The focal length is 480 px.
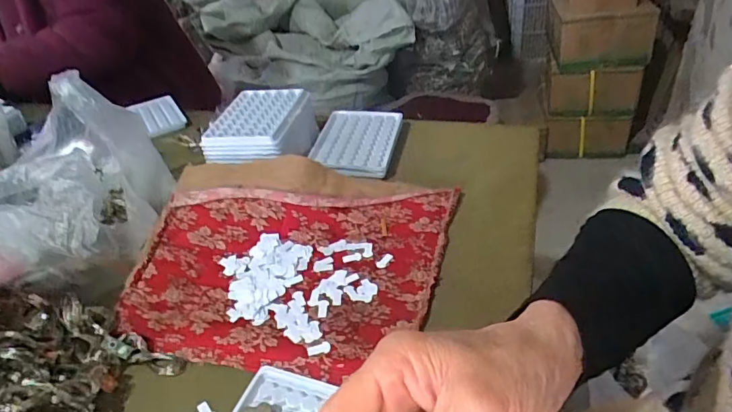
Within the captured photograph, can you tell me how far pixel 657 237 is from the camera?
1.077ft

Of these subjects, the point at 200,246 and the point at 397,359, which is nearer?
the point at 397,359

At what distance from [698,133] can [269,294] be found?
33.1cm

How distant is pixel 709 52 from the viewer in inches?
49.48

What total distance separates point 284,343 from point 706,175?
0.31 m

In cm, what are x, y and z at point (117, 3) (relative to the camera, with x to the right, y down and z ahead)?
(-50.1, -40.9, 96.8)

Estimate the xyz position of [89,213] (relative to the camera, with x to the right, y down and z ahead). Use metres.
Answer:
(-0.235, 0.006, 0.409)

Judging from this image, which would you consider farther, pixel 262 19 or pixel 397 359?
pixel 262 19

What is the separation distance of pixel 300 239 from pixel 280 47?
135.0cm

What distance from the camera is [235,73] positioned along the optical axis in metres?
1.78

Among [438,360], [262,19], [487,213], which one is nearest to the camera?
[438,360]

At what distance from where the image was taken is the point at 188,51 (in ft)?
3.89

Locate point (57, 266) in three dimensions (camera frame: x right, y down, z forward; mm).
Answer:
(-272, 54, 424)

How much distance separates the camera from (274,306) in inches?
15.80

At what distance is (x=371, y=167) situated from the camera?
0.55 metres

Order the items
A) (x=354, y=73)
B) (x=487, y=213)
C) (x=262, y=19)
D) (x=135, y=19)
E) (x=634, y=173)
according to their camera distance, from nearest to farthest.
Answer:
(x=634, y=173) < (x=487, y=213) < (x=135, y=19) < (x=354, y=73) < (x=262, y=19)

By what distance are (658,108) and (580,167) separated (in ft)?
1.44

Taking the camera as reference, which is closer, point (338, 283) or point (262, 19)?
point (338, 283)

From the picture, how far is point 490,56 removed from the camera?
6.274 feet

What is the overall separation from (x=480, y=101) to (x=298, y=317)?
1.01 metres

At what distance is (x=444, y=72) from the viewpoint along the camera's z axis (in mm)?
1733

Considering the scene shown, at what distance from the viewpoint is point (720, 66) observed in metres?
1.20

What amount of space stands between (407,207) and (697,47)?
1305 millimetres
